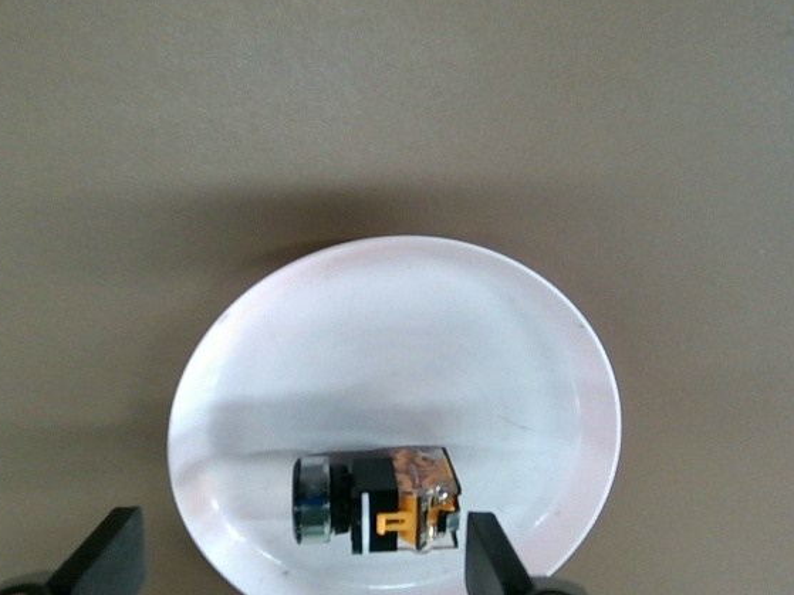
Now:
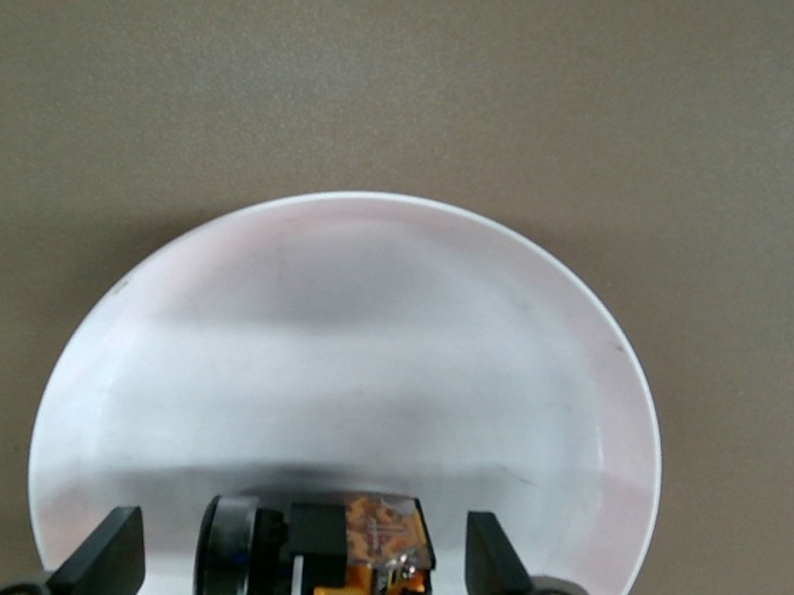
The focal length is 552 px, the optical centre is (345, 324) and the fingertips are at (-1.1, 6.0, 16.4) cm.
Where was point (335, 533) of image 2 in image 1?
[387, 476]
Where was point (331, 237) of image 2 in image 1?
[365, 265]
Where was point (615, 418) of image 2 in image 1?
[585, 379]
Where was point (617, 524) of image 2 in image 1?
[592, 455]
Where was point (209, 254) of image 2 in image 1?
[279, 288]
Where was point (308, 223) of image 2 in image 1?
[349, 258]
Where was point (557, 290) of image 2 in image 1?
[534, 289]
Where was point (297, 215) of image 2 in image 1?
[340, 254]
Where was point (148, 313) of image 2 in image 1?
[239, 332]
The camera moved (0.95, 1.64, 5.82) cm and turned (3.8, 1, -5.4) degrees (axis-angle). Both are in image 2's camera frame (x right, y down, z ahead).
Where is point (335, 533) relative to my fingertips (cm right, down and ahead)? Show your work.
In image 1: (387, 476)
Lens distortion: small
With the camera's turn undone = (387, 476) rotated by (-3.8, -1, 5.4) degrees = (362, 519)
Parallax in x = 362 − 335 = 27 px
Pixels from centre = 362 − 345 = 17 px
Depth = (focal length × move right − pixels from centre × move ahead) / parallax = (552 × 0.95 − 17 × 5.82) / 27 = (524.4 − 98.94) / 27 = 425.46 / 27 = 15.8 cm
Right of the camera = (x − centre x) × depth / focal length = (335 − 345) × 15.8 / 552 = -0.3 cm
Down from the camera = (y − centre y) × depth / focal length = (533 − 324) × 15.8 / 552 = 6.0 cm
Offset = (right, down, depth) − fingertips = (-0.3, 6.0, 15.8) − (-1.1, 6.0, 16.4) = (0.8, 0.0, -0.6) cm
Between the fingers? yes
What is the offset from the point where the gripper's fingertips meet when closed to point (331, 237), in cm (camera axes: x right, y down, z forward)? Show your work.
In image 1: (365, 265)
Lens distortion: small
With the camera's turn undone = (365, 265) rotated by (-3.8, -1, 5.4) degrees = (359, 303)
Parallax in y = 303 − 237 = 66 px
Pixels from centre = 303 − 324 = -21 px
Depth = (focal length × move down − pixels from centre × move ahead) / parallax = (552 × 1.64 − (-21) × 5.82) / 66 = (905.28 − (-122.22)) / 66 = 1027.5 / 66 = 15.6 cm
Right of the camera = (x − centre x) × depth / focal length = (331 − 345) × 15.6 / 552 = -0.4 cm
Down from the camera = (y − centre y) × depth / focal length = (237 − 324) × 15.6 / 552 = -2.5 cm
Offset = (right, down, depth) − fingertips = (-0.4, -2.5, 15.6) − (-1.1, 6.0, 16.4) = (0.7, -8.5, -0.8) cm
Between the fingers? no
